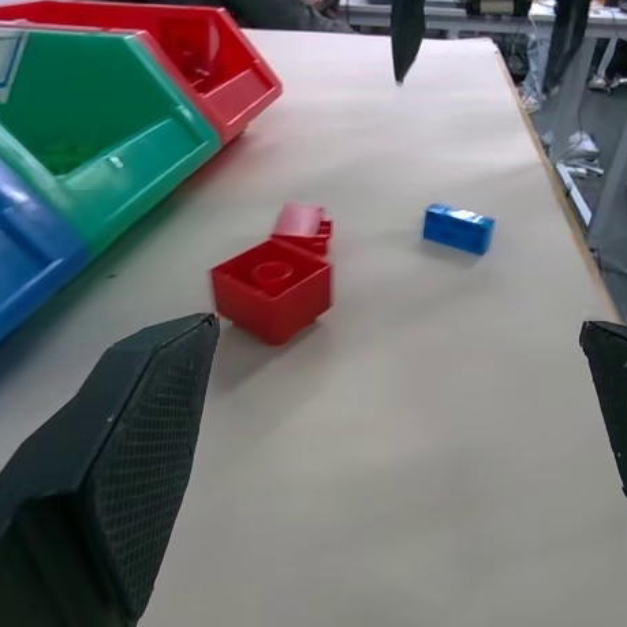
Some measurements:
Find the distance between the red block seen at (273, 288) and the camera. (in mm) 195 millimetres
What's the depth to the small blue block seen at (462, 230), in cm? 25.6 centimetres
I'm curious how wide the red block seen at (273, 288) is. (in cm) 3.9 centimetres
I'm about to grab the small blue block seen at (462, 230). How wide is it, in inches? 0.7 inches
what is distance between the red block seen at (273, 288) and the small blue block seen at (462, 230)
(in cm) 10.4 centimetres
